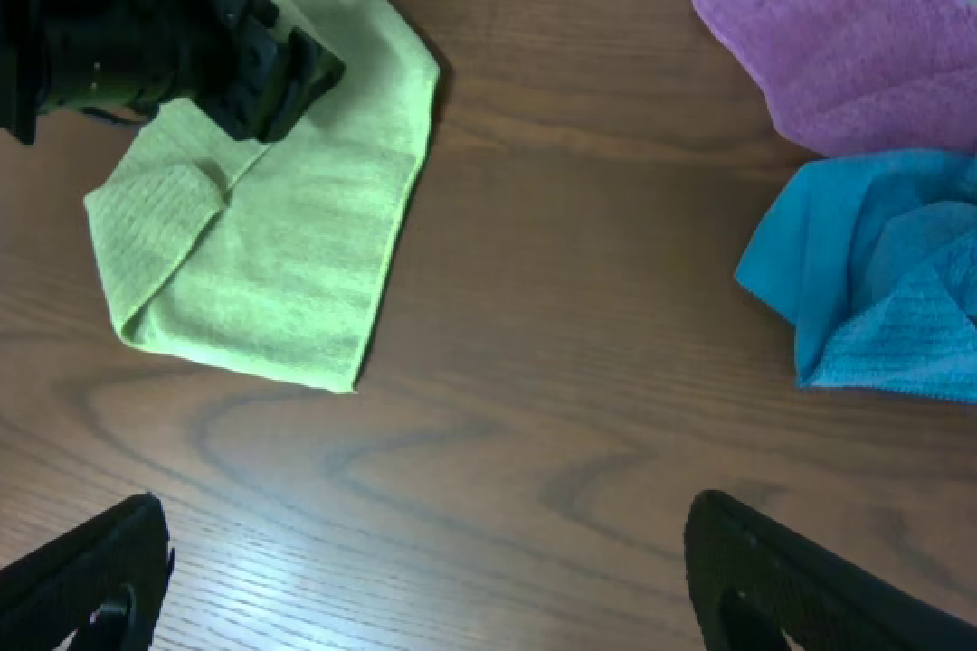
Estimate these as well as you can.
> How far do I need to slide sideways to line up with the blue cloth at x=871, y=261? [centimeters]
Looks like 22.5 centimeters right.
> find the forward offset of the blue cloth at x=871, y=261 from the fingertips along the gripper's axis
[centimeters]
20.7 centimeters along the approach axis.
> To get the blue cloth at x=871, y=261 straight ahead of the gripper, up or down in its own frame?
Move down.
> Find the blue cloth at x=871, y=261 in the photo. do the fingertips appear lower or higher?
In the photo, the fingertips appear lower than the blue cloth at x=871, y=261.
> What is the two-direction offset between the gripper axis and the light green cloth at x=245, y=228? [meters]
It's 0.123 meters left and 0.040 meters down.
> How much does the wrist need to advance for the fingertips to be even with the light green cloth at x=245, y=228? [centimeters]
The light green cloth at x=245, y=228: 32.8 centimeters.
